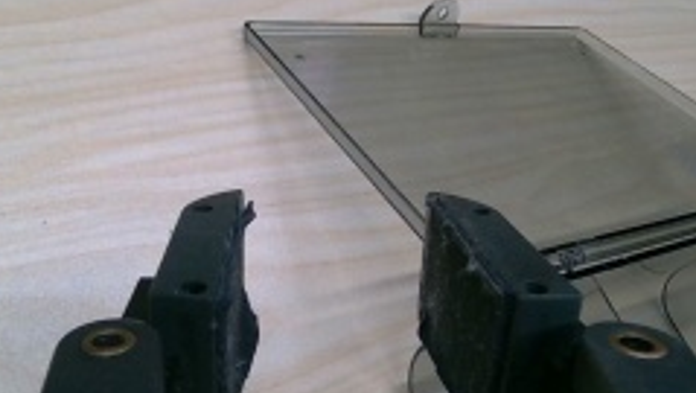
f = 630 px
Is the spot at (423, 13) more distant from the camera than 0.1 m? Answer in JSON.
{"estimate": true}
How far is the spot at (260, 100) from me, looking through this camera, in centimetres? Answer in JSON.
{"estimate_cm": 20.9}
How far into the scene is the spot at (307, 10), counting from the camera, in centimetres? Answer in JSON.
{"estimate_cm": 24.6}
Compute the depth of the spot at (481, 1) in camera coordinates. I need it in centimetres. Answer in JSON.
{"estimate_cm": 30.5}
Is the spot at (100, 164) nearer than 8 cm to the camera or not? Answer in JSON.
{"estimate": false}
